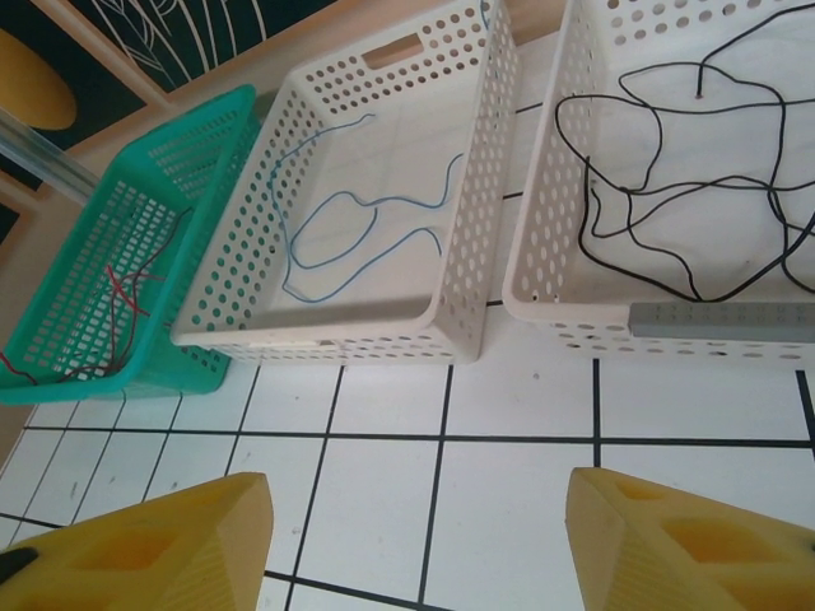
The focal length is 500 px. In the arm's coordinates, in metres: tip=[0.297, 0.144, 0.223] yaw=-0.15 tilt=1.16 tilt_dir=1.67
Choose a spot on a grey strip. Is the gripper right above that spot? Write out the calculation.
Grey strip: at (726, 321)
Going straight down, the gripper lands at: (633, 603)
Error right in the picture ≈ 0.075 m
Error up in the picture ≈ 0.090 m
Picture right, in the arm's axes = (cos(yaw), sin(yaw)) = (cos(-0.15), sin(-0.15)) = (0.989, -0.149)
Picture up, in the arm's axes = (-sin(yaw), cos(yaw)) = (0.149, 0.989)
Move = error right × picture right + error up × picture up = 0.075 × (0.989, -0.149) + 0.090 × (0.149, 0.989) = (0.088, 0.078) m
Target = tip + move = (0.297, 0.144) + (0.088, 0.078) = (0.385, 0.222) m
Distance to move = √(0.088² + 0.078²) = 0.118 m
Lined up (within 0.02 m)? 0.118 ≥ 0.02, so no
